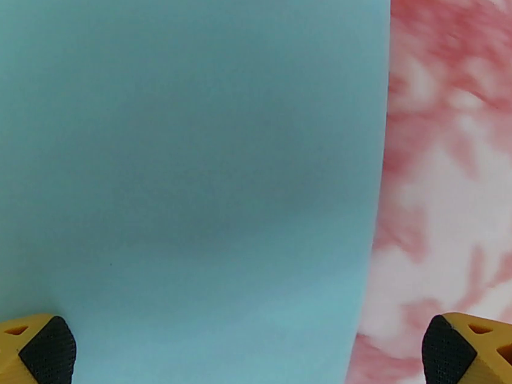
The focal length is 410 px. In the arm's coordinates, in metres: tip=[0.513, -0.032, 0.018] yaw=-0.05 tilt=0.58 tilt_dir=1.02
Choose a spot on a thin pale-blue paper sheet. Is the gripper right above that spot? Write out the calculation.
Thin pale-blue paper sheet: at (127, 70)
Spot straight below the gripper: (202, 307)
Error right in the picture ≈ -0.020 m
Error up in the picture ≈ 0.064 m
Picture right, in the arm's axes = (cos(yaw), sin(yaw)) = (cos(-0.05), sin(-0.05)) = (0.999, -0.050)
Picture up, in the arm's axes = (-sin(yaw), cos(yaw)) = (0.050, 0.999)
Move = error right · picture right + error up · picture up = -0.020 · (0.999, -0.050) + 0.064 · (0.050, 0.999) = (-0.017, 0.065) m
New position = tip + move = (0.513, -0.032) + (-0.017, 0.065) = (0.496, 0.033) m
Distance to move = √((-0.017)² + 0.065²) = 0.067 m
Lined up (within 0.02 m)? 0.067 ≥ 0.02, so no
